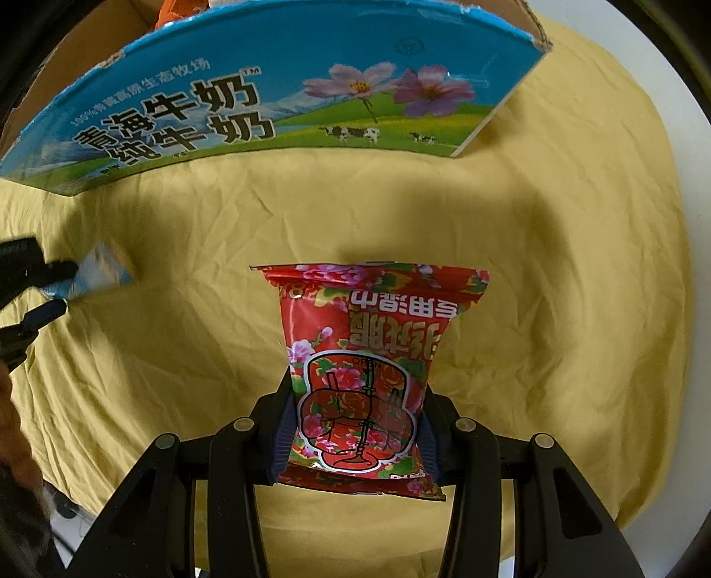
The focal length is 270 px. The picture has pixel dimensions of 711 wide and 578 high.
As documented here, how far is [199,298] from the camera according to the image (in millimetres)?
138

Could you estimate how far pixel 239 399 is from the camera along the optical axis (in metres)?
0.141

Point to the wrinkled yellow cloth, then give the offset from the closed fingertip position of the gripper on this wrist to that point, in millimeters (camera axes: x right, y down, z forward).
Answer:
(556, 267), offset (132, -58, 14)

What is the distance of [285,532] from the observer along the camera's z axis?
0.497 feet

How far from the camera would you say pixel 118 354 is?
0.136 meters

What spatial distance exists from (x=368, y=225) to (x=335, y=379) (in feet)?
0.280

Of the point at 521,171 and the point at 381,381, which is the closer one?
the point at 381,381

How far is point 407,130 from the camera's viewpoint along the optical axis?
0.388 feet

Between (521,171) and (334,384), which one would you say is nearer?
(334,384)

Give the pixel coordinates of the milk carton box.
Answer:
(275, 106)

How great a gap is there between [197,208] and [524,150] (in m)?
0.216

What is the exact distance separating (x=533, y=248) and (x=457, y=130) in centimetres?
8.6

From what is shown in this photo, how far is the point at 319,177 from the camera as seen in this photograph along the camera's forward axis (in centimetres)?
13.8

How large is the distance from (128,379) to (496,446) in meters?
0.209

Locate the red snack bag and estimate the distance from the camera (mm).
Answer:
(368, 355), 85 mm

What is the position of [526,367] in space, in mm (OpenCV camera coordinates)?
(112, 43, 147)

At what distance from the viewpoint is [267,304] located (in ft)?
0.459

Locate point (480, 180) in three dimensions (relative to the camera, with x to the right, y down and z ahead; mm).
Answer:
(77, -72, 142)

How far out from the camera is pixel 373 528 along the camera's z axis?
0.154 m
